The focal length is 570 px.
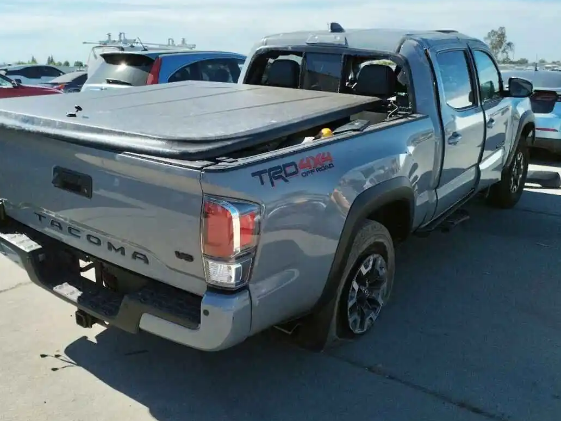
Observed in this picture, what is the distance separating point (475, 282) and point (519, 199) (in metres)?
2.96

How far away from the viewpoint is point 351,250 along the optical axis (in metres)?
3.33

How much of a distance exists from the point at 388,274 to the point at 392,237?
0.42m

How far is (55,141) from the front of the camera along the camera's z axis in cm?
304

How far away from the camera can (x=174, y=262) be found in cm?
267

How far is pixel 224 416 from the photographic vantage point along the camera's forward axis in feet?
9.84

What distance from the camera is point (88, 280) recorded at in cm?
322

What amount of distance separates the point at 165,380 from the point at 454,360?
176cm

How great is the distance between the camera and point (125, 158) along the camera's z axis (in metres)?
2.65

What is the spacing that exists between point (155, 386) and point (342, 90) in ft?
8.88

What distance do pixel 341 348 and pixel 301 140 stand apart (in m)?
1.35

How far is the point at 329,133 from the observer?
3.47m

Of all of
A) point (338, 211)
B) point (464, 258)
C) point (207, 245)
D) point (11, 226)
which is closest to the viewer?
point (207, 245)

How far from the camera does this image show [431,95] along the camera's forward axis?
426cm

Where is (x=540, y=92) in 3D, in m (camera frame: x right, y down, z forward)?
(4.46, -2.02, 10.08)

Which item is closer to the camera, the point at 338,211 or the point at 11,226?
the point at 338,211

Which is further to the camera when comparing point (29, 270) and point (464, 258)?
point (464, 258)

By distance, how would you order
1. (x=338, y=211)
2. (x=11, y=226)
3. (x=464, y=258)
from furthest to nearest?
(x=464, y=258)
(x=11, y=226)
(x=338, y=211)

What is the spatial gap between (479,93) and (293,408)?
3.42 meters

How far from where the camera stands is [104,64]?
862 centimetres

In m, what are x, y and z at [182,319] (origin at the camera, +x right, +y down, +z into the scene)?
(-0.45, 0.50, 2.64)

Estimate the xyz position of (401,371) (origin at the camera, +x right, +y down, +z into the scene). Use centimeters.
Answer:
(72, 96, 344)

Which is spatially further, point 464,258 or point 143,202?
point 464,258
